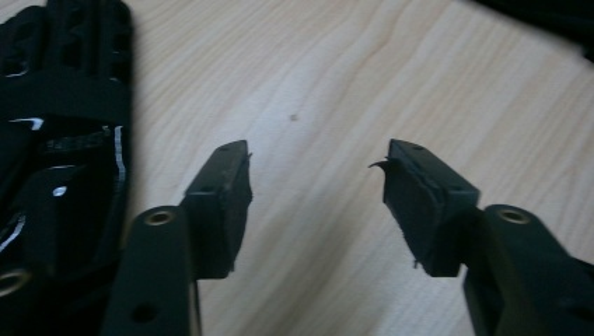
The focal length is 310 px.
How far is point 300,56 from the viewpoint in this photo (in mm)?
163

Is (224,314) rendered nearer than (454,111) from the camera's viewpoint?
Yes

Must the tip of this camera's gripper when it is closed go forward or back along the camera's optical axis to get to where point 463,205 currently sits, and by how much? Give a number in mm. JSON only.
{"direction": "back", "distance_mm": 39}

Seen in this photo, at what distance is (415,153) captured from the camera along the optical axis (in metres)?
0.093

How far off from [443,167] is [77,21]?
182 mm

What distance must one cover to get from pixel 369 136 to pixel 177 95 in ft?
0.318

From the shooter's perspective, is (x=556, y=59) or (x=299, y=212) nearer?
(x=299, y=212)

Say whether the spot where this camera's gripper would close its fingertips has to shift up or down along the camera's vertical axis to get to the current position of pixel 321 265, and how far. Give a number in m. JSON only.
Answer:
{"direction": "down", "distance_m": 0.037}

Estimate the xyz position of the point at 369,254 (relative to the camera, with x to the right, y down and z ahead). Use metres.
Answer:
(0.029, 0.035, 0.123)

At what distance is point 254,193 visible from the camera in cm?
13.2

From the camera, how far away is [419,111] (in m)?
0.150

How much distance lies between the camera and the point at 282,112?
0.489 feet

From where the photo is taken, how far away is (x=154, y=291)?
5.3 centimetres

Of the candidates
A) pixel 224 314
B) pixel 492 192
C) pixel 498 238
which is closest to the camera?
pixel 498 238

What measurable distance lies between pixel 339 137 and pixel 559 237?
0.333 ft

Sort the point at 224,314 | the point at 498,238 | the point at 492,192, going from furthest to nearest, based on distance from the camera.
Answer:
the point at 492,192 > the point at 224,314 > the point at 498,238

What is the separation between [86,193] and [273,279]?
0.279 feet

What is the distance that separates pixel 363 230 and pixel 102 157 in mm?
116

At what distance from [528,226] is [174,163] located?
12.9cm

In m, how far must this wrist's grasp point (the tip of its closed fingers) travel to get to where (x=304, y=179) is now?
0.025

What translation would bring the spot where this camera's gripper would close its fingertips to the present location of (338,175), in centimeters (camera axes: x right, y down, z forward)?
(0.8, 0.1, 2.5)

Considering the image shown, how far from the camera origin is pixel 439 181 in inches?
3.00

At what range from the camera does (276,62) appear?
16.1 centimetres

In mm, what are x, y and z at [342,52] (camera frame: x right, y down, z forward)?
(25, -63, 165)

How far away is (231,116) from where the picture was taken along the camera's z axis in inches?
5.81

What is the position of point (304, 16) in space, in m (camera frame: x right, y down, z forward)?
(0.004, -0.088, 0.176)
